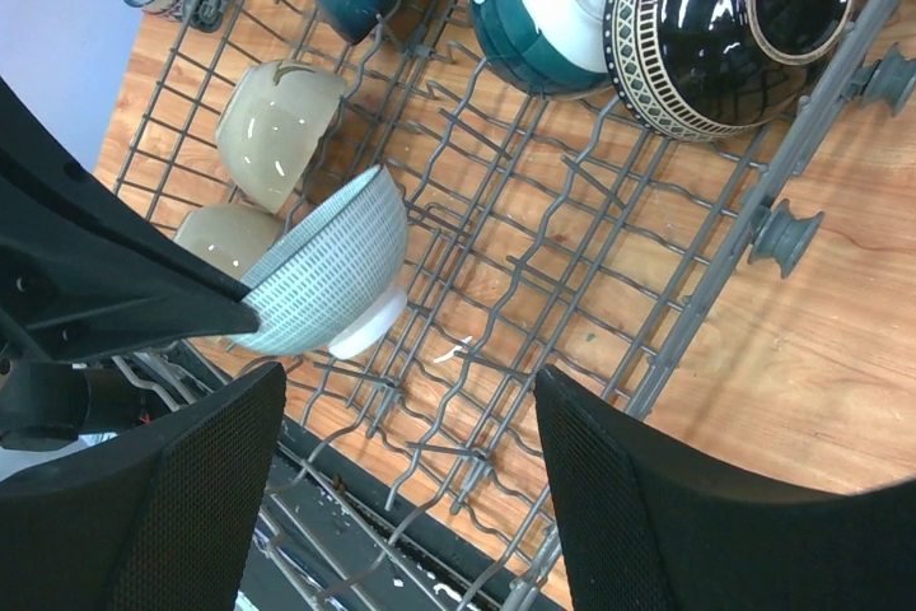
the beige bowl at (275, 117) lateral side: Left
camera range to the beige bowl at (275, 117): 14.5 inches
